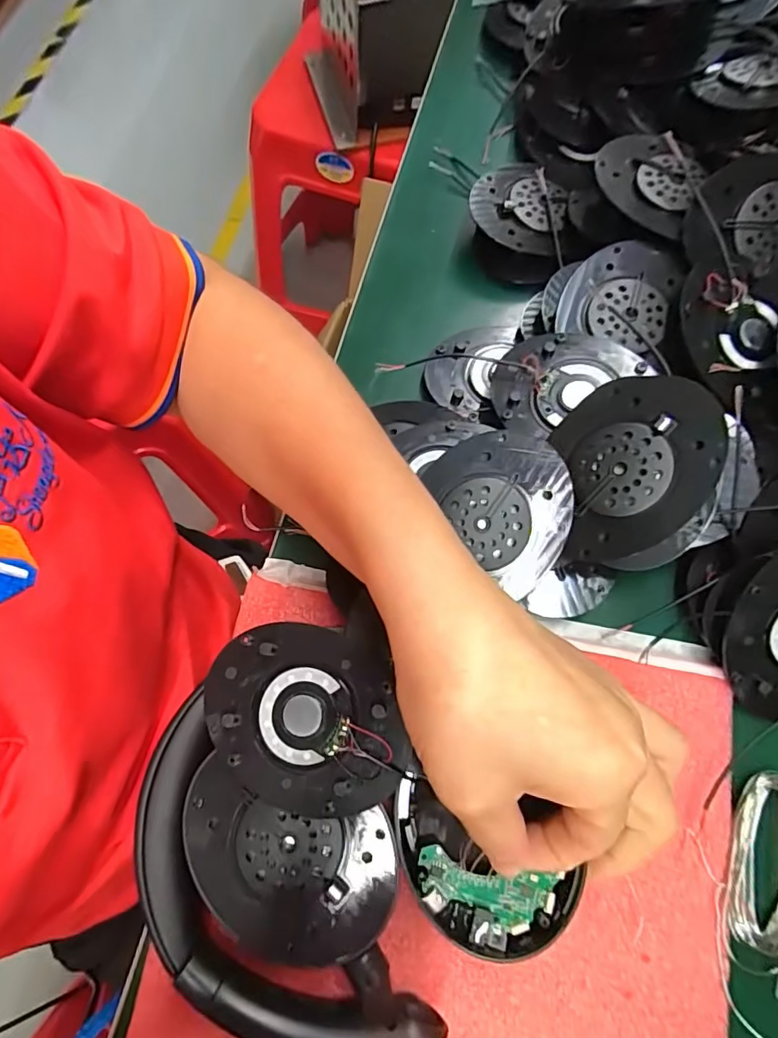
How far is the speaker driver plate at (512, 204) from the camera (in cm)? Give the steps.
Edge pixels: (468, 204), (568, 204)
Real size ≈ 5.9 cm
Size in the image = 568 - 468 = 100 px
Focal length ≈ 510 px
Distance = focal length · real size / size in the image = 510 · 5.9 / 100 = 30.1 cm
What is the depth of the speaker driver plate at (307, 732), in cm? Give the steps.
Edge pixels: (204, 719), (402, 721)
Real size ≈ 8.0 cm
Size in the image = √((402 - 204)² + (721 - 719)²) = 198 px
Distance = focal length · real size / size in the image = 510 · 8.0 / 198 = 20.6 cm
